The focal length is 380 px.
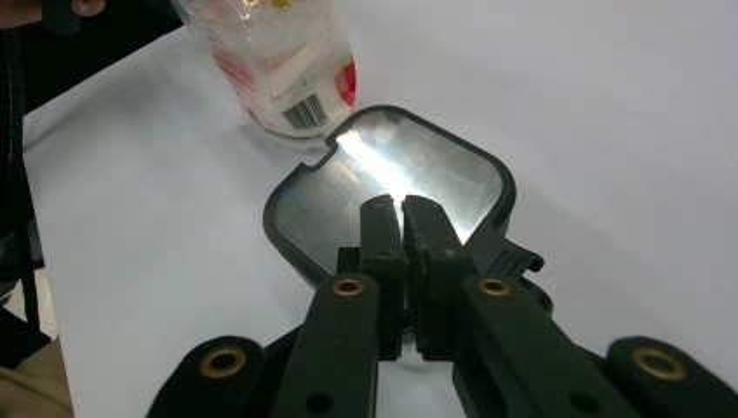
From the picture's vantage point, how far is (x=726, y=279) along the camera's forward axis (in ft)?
0.558

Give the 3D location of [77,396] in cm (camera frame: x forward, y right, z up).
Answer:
(22.0, -17.0, -11.0)

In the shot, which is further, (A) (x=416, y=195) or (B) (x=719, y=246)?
(B) (x=719, y=246)

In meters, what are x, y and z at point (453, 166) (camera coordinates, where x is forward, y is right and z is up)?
(0.137, 0.031, 0.015)

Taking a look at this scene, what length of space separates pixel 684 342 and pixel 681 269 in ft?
0.114

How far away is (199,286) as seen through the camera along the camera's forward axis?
239 millimetres

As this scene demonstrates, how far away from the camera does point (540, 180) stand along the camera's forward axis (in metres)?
0.221

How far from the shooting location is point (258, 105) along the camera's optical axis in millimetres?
238

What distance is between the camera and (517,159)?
0.233 meters

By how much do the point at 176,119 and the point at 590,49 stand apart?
1.120 ft

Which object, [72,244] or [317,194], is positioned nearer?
[317,194]

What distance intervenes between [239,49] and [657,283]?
0.245 m

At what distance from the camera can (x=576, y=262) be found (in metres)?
0.191

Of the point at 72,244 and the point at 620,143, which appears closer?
the point at 620,143

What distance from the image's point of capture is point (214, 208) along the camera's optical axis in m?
0.271

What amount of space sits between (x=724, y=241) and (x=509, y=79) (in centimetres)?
15.9

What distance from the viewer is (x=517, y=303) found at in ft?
0.213

